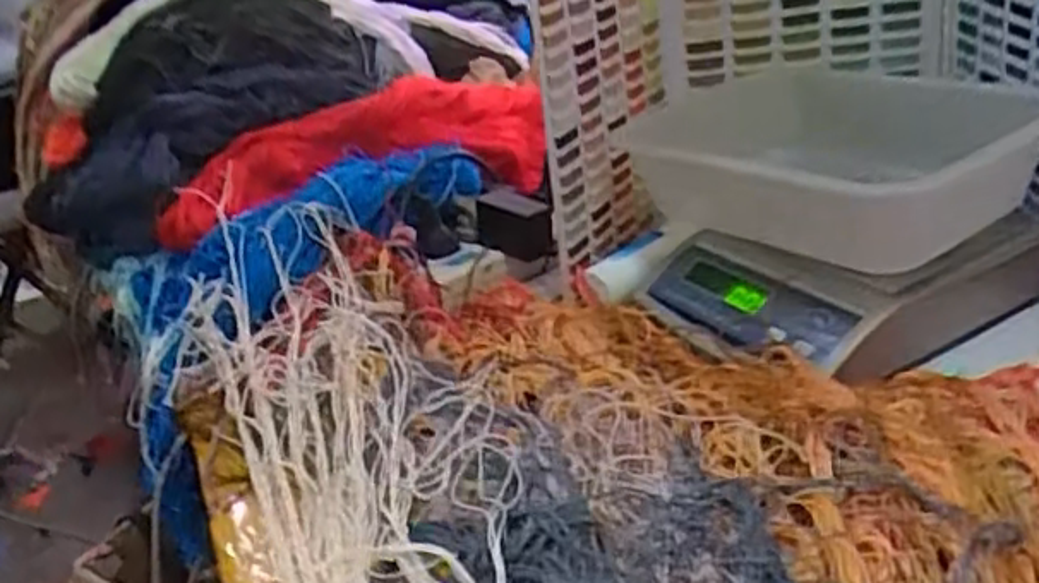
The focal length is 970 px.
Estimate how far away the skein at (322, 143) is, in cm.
89.2
